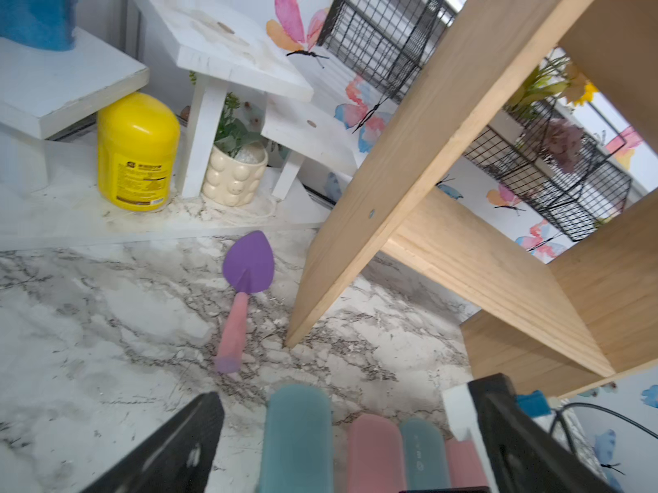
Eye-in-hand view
- Was the camera aimed too far right to have the yellow bottle at <137, 124> centred?
= yes
- With pixel x growing to the right, is the x of the purple trowel minus the x of the yellow bottle at <137, 124> negative or positive?
= positive
- If this photo were mirrored horizontally, on which side of the gripper would the purple trowel appear, right or left?
= right
